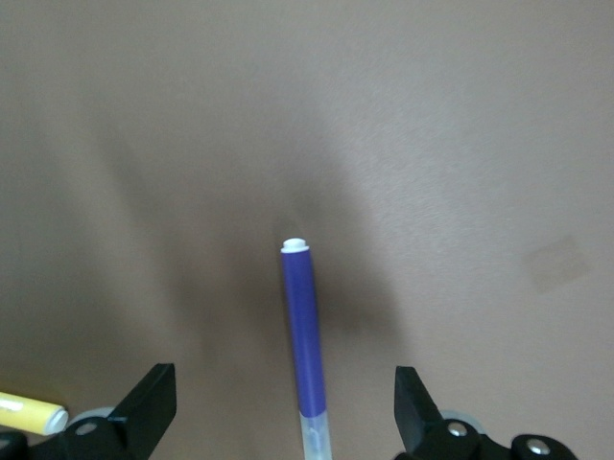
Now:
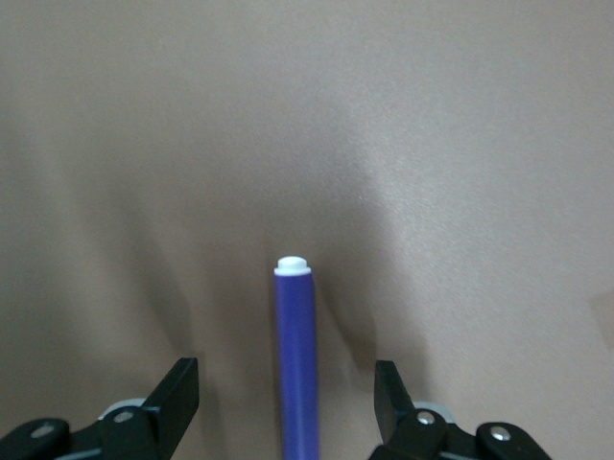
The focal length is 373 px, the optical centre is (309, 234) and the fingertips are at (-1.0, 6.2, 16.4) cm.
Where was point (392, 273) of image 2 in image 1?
[371, 247]
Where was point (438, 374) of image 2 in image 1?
[411, 321]
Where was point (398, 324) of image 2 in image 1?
[378, 285]
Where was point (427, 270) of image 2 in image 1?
[398, 242]
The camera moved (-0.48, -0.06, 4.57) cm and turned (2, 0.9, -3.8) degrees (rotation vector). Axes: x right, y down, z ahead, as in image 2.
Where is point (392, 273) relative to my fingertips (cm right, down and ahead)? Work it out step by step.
Same point in image 1: (371, 247)
Lens distortion: small
Without the rotation = (371, 247) rotated by (-2, -0.9, 3.8) degrees = (364, 264)
Disparity in x = 364 - 392 = -28 px
Pixels from centre = 364 - 309 = 55 px
Depth = (focal length * move right - pixels from centre * move ahead) / disparity = (373 * (-0.48) - 55 * 4.57) / (-28) = (-179.04 - 251.35) / (-28) = -430.39 / (-28) = 15.4 cm
Right of the camera = (x - centre x) * depth / focal length = (392 - 309) * 15.4 / 373 = 3.4 cm
Down from the camera = (y - centre y) * depth / focal length = (273 - 234) * 15.4 / 373 = 1.6 cm
Offset = (right, down, depth) - fingertips = (3.4, 1.6, 15.4) - (-1.0, 6.2, 16.4) = (4.4, -4.6, -1.0) cm
Between the fingers? no
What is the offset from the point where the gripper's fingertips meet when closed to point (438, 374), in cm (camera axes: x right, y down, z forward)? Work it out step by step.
Same point in image 1: (411, 321)
Lens distortion: small
Without the rotation = (411, 321) rotated by (-2, -0.9, 3.8) degrees = (399, 341)
Disparity in x = 399 - 438 = -39 px
Pixels from centre = 399 - 309 = 90 px
Depth = (focal length * move right - pixels from centre * move ahead) / disparity = (373 * (-0.48) - 90 * 4.57) / (-39) = (-179.04 - 411.3) / (-39) = -590.34 / (-39) = 15.1 cm
Right of the camera = (x - centre x) * depth / focal length = (438 - 309) * 15.1 / 373 = 5.2 cm
Down from the camera = (y - centre y) * depth / focal length = (374 - 234) * 15.1 / 373 = 5.7 cm
Offset = (right, down, depth) - fingertips = (5.2, 5.7, 15.1) - (-1.0, 6.2, 16.4) = (6.2, -0.5, -1.3) cm
Between the fingers? no
